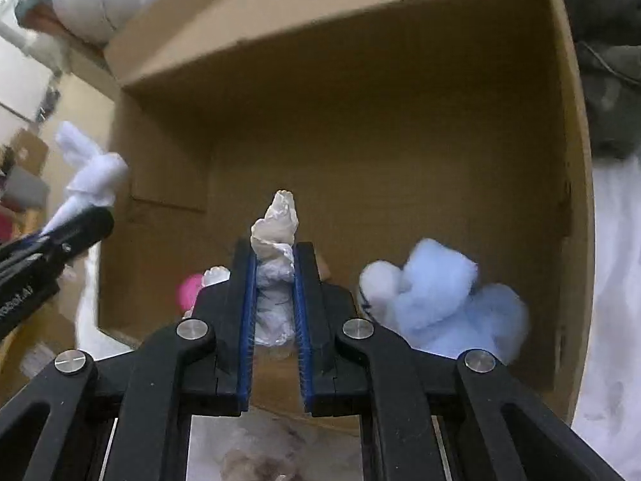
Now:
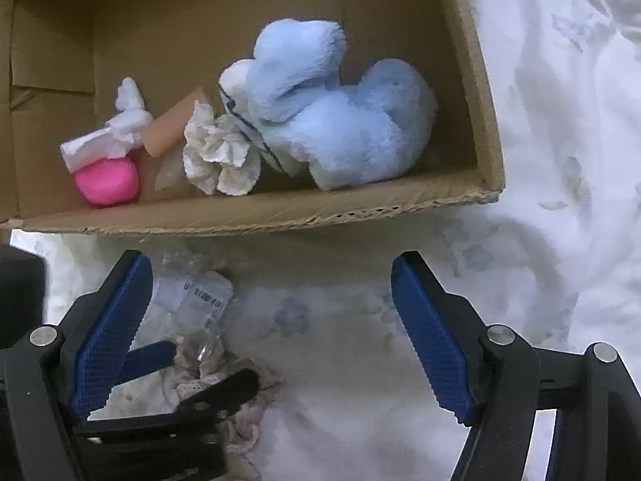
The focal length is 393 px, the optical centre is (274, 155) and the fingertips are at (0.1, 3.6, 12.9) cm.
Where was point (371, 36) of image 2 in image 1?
[489, 252]
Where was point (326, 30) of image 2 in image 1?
[468, 273]
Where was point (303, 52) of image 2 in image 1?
[447, 294]
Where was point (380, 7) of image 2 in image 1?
[503, 225]
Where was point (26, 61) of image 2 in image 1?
[147, 173]
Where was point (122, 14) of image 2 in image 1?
[247, 145]
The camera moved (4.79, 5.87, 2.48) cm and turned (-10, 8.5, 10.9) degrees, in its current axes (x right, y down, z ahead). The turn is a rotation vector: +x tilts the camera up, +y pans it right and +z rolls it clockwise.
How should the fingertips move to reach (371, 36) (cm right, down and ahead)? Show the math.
In image 1: (489, 252)
Lens distortion: too large to triangulate
Depth by eye ≈ 19.5 cm
Right of the camera ≈ 5.1 cm
Down from the camera ≈ -6.2 cm
Offset = (right, down, depth) - fingertips = (5.1, -6.2, 19.5) - (0.1, 3.6, 12.9) = (5.0, -9.8, 6.6) cm
If I closed now, would that point be between the fingertips? no
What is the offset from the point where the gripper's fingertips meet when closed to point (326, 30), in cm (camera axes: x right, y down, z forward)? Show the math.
In image 1: (468, 273)
Lens distortion: too large to triangulate
Depth by eye ≈ 14.7 cm
Right of the camera ≈ 2.0 cm
Down from the camera ≈ -4.9 cm
Offset = (right, down, depth) - fingertips = (2.0, -4.9, 14.7) - (0.1, 3.6, 12.9) = (1.9, -8.5, 1.8) cm
If I closed now, would that point be between the fingertips? no
